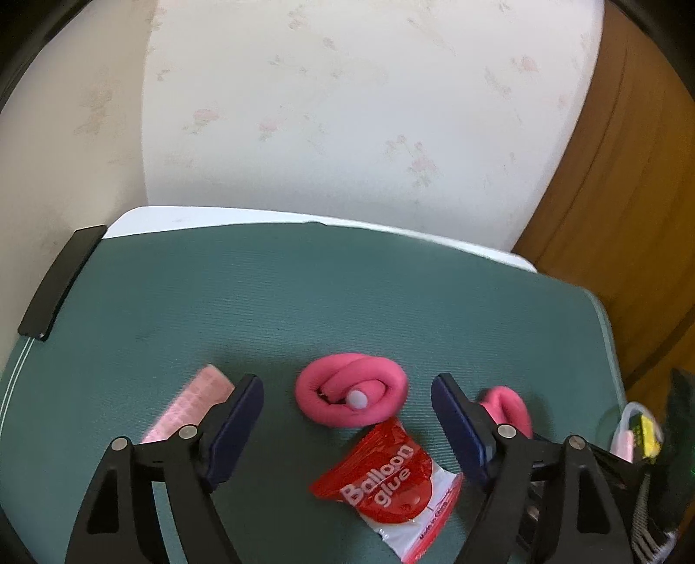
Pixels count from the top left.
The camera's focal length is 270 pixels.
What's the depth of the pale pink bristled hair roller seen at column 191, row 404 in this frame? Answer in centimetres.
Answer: I'd estimate 12.1 centimetres.
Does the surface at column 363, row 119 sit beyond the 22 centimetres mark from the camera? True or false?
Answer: true
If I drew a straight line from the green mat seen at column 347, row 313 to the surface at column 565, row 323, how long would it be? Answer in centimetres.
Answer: About 26.6 centimetres apart.
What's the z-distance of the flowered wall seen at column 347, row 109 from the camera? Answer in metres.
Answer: Depth: 0.337 metres.
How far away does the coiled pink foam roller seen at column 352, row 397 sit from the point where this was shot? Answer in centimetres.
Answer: It's 14.0 centimetres away.
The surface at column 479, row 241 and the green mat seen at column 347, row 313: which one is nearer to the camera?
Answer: I'd say the green mat seen at column 347, row 313.
